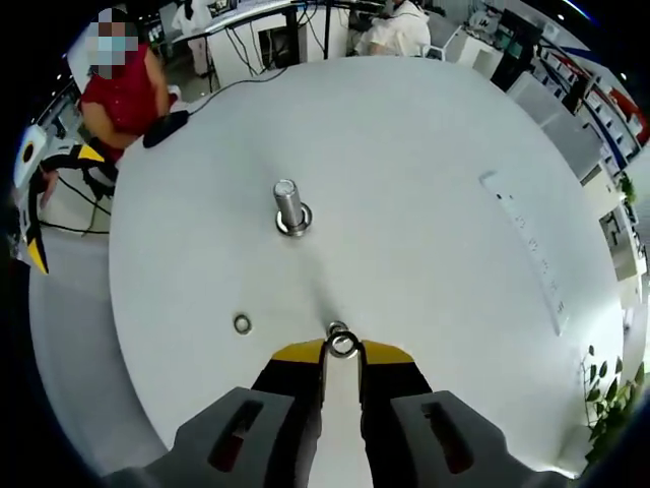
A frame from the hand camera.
<question>What's farther from the viewpoint: the surface at (328, 415) or the surface at (473, 307)?</question>
<answer>surface at (473, 307)</answer>
<question>Any idea how far the surface at (341, 146) is from the surface at (473, 307)? I need it in mm. Digits only.</question>
<answer>257</answer>
<question>Would the surface at (496, 373) be more than 400 mm from the camera in this shot?</question>
<answer>No.</answer>
<question>hey which is further back, the surface at (341, 146) or the surface at (410, 337)</question>
<answer>surface at (341, 146)</answer>
<question>Camera distance of the surface at (174, 193)? I need it in mm. Digits only.</question>
<answer>236</answer>
<question>Estimate depth: the surface at (206, 290). I need it in mm. Digits only.</question>
<answer>196</answer>
<question>I'm wondering how far the surface at (496, 373) is from the surface at (174, 193). I need it in mm. Digits only.</question>
<answer>481</answer>
